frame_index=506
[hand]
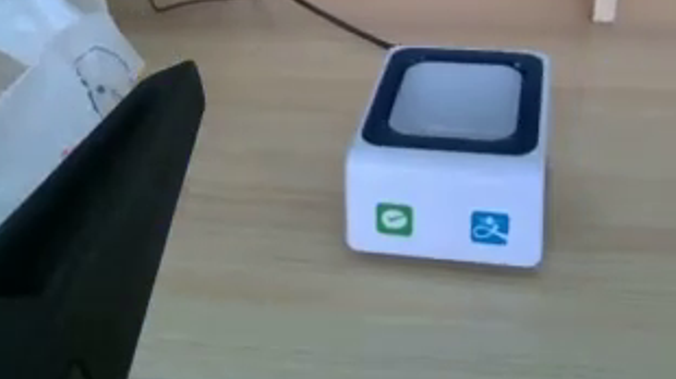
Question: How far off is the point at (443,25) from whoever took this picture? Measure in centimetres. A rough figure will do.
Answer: approximately 59 centimetres

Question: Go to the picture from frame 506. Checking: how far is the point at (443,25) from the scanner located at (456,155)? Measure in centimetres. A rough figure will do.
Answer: approximately 30 centimetres

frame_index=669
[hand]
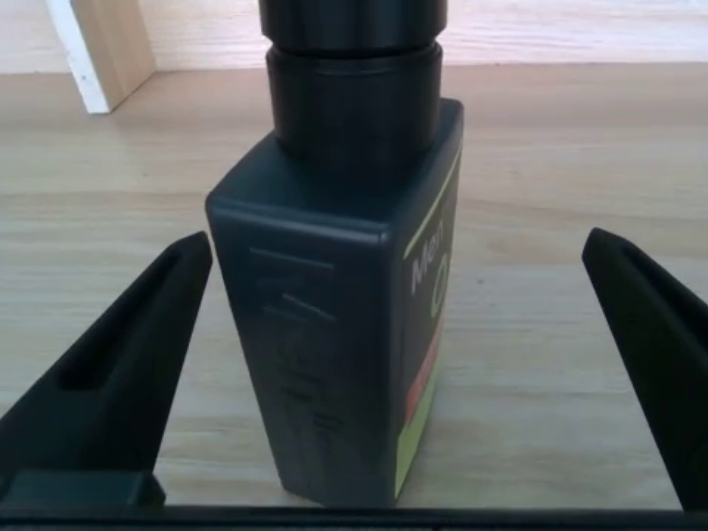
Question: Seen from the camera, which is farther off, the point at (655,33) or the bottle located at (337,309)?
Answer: the point at (655,33)

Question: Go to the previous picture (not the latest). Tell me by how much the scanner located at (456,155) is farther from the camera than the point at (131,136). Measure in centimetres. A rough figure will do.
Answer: approximately 22 centimetres

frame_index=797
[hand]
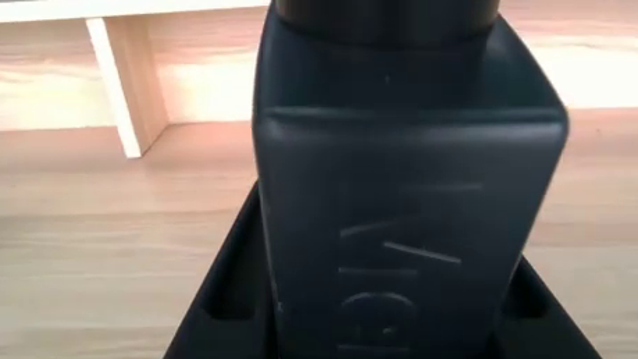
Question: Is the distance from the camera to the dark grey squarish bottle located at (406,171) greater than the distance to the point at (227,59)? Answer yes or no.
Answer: no

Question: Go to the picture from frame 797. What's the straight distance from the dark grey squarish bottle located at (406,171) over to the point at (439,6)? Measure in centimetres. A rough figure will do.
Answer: approximately 2 centimetres

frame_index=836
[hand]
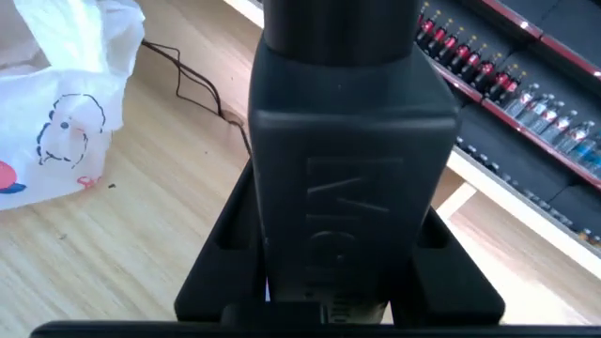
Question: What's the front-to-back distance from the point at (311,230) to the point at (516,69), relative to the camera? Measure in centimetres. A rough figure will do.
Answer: approximately 157 centimetres

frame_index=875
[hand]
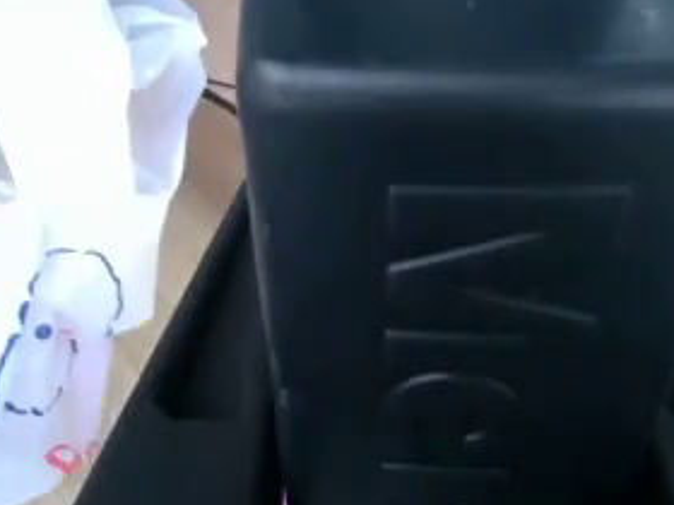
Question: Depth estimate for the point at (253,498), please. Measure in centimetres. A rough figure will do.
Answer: approximately 7 centimetres

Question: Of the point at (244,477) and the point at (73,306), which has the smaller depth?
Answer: the point at (244,477)

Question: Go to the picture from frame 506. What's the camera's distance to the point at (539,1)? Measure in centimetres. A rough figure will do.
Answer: approximately 62 centimetres

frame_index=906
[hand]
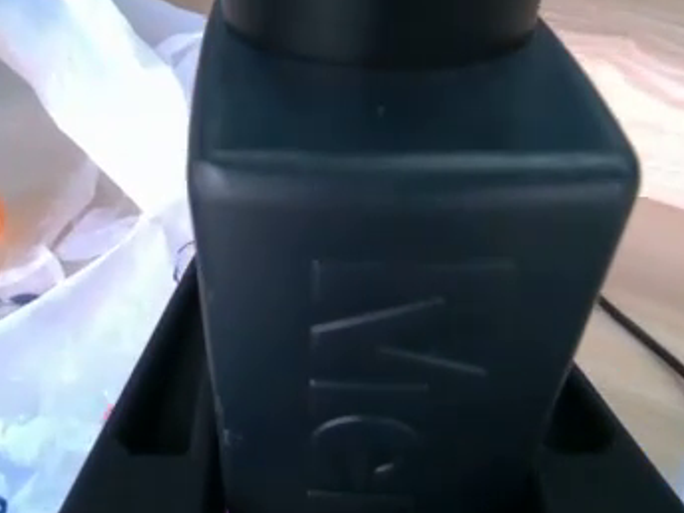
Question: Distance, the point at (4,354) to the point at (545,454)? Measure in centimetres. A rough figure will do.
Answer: approximately 19 centimetres

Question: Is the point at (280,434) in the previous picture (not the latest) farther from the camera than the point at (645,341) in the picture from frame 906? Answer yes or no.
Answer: no

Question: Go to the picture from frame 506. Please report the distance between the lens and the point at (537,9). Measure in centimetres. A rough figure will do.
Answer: approximately 60 centimetres

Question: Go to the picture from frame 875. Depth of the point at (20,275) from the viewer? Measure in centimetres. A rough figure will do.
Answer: approximately 23 centimetres

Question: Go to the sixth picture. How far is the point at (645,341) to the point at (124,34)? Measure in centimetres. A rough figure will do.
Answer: approximately 29 centimetres

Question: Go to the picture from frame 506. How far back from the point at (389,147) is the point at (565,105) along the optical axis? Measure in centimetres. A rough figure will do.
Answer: approximately 13 centimetres

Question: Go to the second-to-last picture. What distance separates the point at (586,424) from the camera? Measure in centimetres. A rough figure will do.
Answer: approximately 7 centimetres

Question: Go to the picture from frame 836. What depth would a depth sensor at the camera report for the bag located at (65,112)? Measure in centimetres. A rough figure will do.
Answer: approximately 22 centimetres

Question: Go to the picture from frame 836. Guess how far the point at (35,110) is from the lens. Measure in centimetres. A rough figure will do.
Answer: approximately 20 centimetres

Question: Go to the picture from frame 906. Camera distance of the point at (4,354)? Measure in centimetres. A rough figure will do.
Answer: approximately 21 centimetres

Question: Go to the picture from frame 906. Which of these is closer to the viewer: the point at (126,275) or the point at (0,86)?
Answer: the point at (126,275)

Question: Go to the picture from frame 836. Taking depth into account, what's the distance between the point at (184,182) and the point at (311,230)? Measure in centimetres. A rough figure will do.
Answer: approximately 29 centimetres

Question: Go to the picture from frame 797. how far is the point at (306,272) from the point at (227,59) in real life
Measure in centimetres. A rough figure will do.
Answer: approximately 53 centimetres

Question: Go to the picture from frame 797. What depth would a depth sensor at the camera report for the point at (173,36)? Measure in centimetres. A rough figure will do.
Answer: approximately 55 centimetres

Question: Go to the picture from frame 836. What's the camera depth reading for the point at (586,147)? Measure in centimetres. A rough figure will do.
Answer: approximately 150 centimetres

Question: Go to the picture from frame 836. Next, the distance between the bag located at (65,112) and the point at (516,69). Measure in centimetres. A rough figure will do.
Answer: approximately 201 centimetres

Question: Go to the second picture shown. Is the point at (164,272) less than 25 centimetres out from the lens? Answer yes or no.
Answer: yes

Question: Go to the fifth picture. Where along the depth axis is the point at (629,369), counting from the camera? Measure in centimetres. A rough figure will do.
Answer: approximately 6 centimetres

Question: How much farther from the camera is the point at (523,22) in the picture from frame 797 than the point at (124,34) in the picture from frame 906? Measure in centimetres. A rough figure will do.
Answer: 22 centimetres

